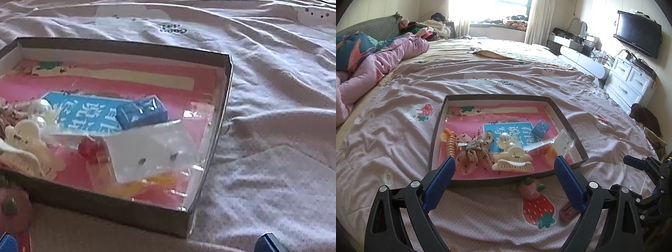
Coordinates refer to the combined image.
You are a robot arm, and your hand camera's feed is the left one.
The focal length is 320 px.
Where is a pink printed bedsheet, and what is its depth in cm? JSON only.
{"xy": [320, 132], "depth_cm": 27.5}
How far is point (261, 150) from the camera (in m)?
0.279
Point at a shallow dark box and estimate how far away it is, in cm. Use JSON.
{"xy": [56, 195], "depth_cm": 22.7}
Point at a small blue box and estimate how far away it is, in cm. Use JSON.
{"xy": [141, 111], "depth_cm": 29.0}
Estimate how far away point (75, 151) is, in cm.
27.1
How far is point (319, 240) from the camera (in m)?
0.188
